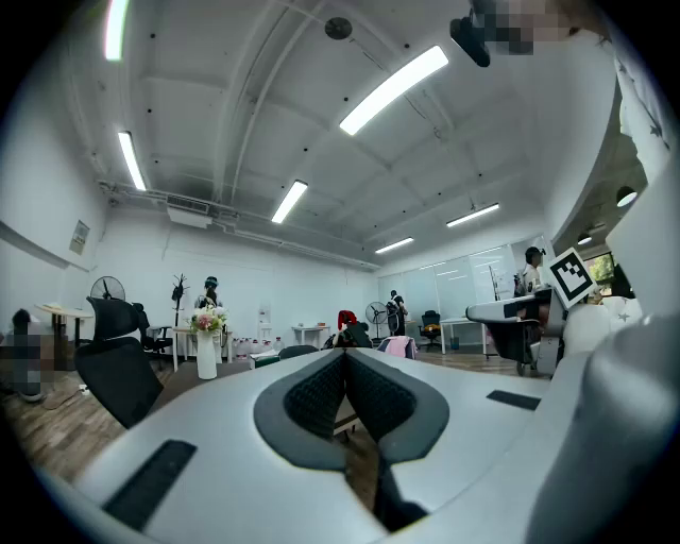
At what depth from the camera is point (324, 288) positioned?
14.902 ft

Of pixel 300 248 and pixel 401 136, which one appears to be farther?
pixel 300 248

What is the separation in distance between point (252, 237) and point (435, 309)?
201.53 inches

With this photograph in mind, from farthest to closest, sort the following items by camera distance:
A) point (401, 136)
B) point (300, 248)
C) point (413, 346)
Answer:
point (300, 248), point (401, 136), point (413, 346)

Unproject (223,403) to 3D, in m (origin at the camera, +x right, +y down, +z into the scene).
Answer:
(-0.047, 0.053, 0.045)

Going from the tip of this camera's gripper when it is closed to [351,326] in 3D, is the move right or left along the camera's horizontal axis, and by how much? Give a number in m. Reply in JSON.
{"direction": "right", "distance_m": 0.134}

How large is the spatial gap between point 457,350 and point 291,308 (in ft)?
13.189

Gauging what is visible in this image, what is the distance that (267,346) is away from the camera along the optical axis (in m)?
2.888

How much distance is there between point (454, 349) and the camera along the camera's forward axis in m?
3.104

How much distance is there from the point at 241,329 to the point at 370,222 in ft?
14.468

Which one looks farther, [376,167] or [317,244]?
[317,244]

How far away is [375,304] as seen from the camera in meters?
5.378

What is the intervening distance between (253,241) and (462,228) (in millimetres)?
5853

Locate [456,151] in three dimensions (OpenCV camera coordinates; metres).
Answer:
(2.087, -2.166, 2.129)

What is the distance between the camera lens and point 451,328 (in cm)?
346.2

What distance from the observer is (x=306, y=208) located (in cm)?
390.7

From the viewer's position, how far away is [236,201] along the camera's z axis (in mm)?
3156

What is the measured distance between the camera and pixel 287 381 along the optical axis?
65 millimetres

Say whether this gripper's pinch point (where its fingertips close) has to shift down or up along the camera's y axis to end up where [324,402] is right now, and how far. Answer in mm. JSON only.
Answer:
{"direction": "down", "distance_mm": 22}

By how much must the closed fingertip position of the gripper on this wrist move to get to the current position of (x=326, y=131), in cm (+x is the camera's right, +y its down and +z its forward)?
(-22.1, -215.6, 185.2)

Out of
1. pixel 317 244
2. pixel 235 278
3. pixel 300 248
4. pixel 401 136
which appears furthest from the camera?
pixel 317 244

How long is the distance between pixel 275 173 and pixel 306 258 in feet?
7.727

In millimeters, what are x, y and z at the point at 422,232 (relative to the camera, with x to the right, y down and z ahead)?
(2776, -1323, 5063)

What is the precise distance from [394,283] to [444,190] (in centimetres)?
323.7

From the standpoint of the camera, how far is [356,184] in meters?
3.221

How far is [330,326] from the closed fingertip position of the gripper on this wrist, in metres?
4.465

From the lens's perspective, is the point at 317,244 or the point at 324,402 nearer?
the point at 324,402
